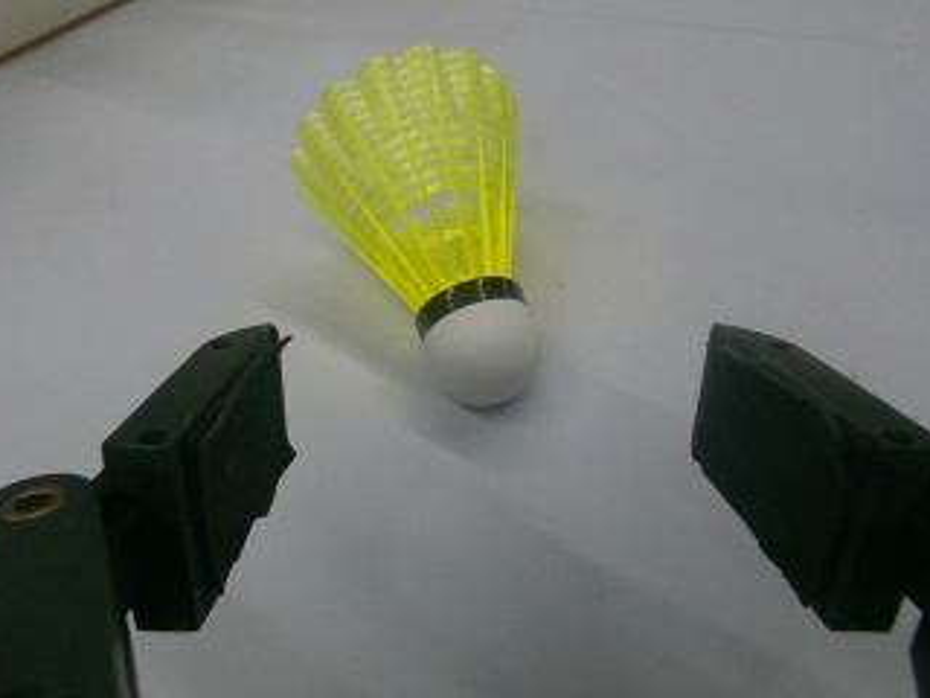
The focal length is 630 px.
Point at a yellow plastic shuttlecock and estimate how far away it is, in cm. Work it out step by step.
Position in the image: (405, 155)
Endpoints: (396, 56), (424, 357)
Apparent span = √((424 - 396)² + (357 - 56)²) = 302 px
Physical span ≈ 7.3 cm
Distance = focal length × physical span / apparent span = 630 × 7.3 / 302 = 15.2 cm
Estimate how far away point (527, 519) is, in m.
0.131
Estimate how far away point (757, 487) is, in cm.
8.7
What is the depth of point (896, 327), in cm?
15.2
